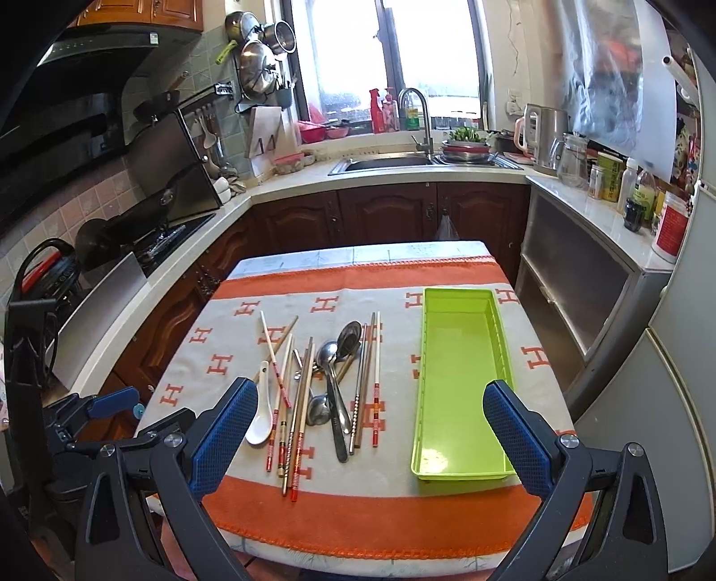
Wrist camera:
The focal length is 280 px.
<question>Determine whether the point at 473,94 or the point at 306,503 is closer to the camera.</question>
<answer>point at 306,503</answer>
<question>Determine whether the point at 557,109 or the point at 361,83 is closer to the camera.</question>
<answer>point at 557,109</answer>
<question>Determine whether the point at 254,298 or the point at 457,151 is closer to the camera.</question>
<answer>point at 254,298</answer>
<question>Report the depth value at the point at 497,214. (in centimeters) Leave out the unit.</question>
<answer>96.7</answer>
